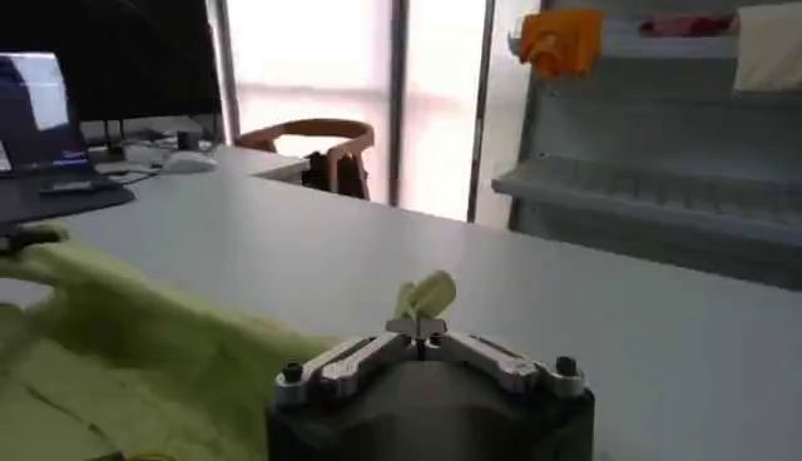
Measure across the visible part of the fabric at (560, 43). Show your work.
Physical size ≈ 18.3 cm
Edge pixels: (520, 43), (600, 43)
Size in pixels = 600 − 520 = 80 px
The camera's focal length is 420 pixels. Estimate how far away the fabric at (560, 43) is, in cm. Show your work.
Distance = focal length × physical size / size in pixels = 420 × 18.3 / 80 = 96.1 cm
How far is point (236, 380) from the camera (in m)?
0.292
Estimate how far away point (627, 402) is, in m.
0.306
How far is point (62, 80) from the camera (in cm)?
83.3
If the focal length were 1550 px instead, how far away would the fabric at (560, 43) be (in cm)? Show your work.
Distance = focal length × physical size / size in pixels = 1550 × 18.3 / 80 = 354.6 cm
